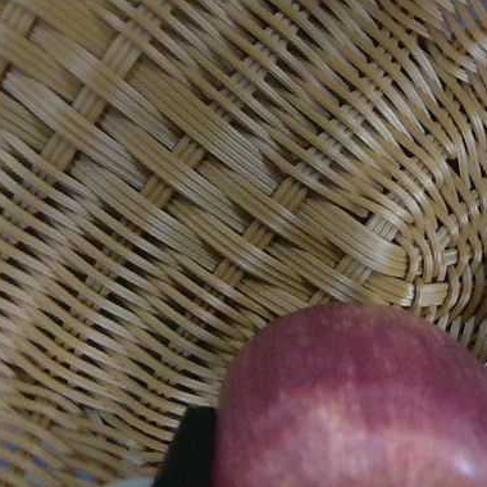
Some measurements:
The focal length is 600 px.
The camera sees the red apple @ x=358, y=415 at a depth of 12.1cm.
